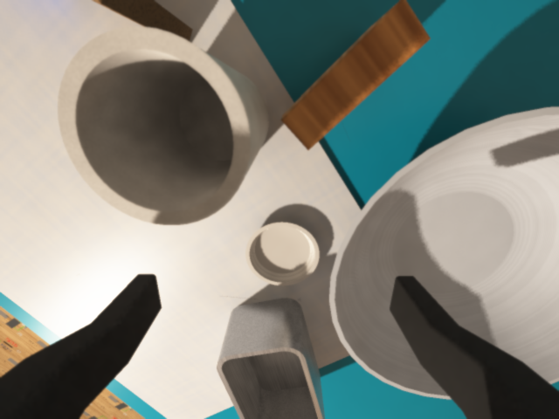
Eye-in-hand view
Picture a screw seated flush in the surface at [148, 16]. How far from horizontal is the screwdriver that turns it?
~0°

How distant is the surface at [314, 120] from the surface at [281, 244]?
~0.10 m

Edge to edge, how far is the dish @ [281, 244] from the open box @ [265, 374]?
~0.02 m

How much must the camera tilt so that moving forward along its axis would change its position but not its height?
~68°

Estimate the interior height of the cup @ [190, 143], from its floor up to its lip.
~0.08 m

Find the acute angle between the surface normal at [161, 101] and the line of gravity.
~90°

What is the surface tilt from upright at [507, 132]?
~33°

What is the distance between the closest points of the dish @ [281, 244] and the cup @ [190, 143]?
~0.04 m

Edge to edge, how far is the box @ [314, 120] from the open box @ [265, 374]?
~0.12 m

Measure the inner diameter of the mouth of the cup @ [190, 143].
~0.05 m

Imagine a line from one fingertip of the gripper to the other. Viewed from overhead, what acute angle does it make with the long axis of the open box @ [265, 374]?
~75°

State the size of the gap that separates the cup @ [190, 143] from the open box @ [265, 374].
~0.11 m

